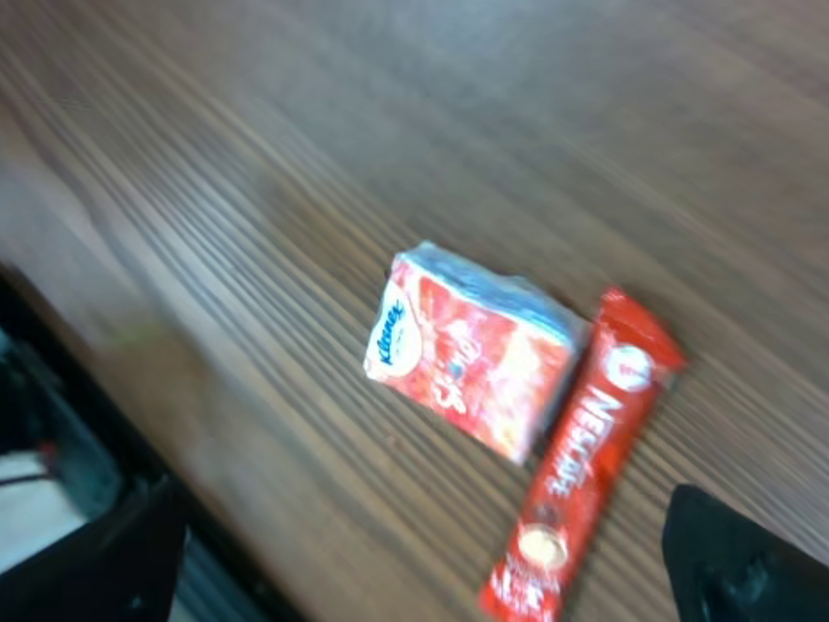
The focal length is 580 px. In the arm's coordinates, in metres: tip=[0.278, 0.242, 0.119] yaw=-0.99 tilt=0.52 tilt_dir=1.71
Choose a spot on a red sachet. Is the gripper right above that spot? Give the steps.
Red sachet: pixel (633, 364)
Going straight down, the gripper lands at: (583, 339)
Error right in the image ≈ 0.017 m
Error up in the image ≈ -0.005 m
Image right, in the arm's axes = (cos(yaw), sin(yaw)) = (cos(-0.99), sin(-0.99)) = (0.549, -0.836)
Image up, in the arm's axes = (-sin(yaw), cos(yaw)) = (0.836, 0.549)
Move = error right × image right + error up × image up = 0.017 × (0.549, -0.836) + (-0.005) × (0.836, 0.549) = (0.005, -0.017) m
Target = tip + move = (0.278, 0.242) + (0.005, -0.017) = (0.283, 0.225) m
Length of the move = √(0.005² + (-0.017)²) = 0.018 m
Lined up (within 0.02 m)? 0.018 < 0.02, so yes
